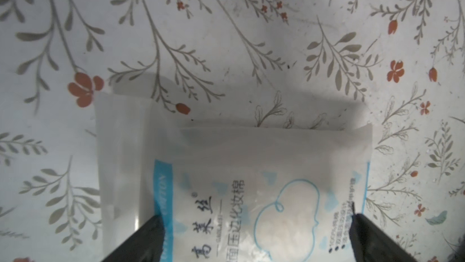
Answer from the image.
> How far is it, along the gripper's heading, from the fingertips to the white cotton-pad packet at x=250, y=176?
1.4 centimetres in the pointing direction.
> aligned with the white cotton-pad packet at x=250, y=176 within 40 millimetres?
Yes
